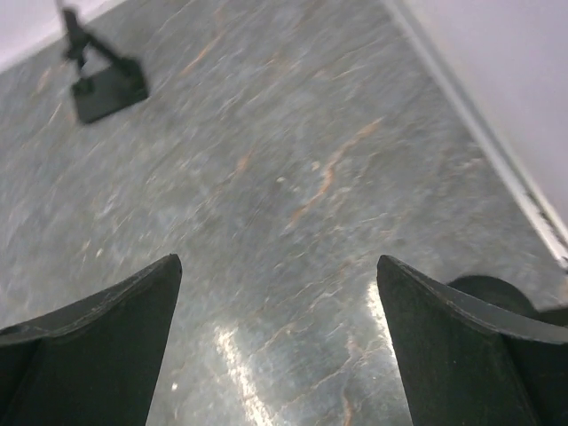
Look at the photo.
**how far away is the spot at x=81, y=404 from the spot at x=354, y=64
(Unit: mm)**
470 mm.

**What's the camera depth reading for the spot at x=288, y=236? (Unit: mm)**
431 mm.

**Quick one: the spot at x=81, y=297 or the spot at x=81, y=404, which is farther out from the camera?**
The spot at x=81, y=297.

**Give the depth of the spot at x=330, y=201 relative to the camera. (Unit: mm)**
430 mm.

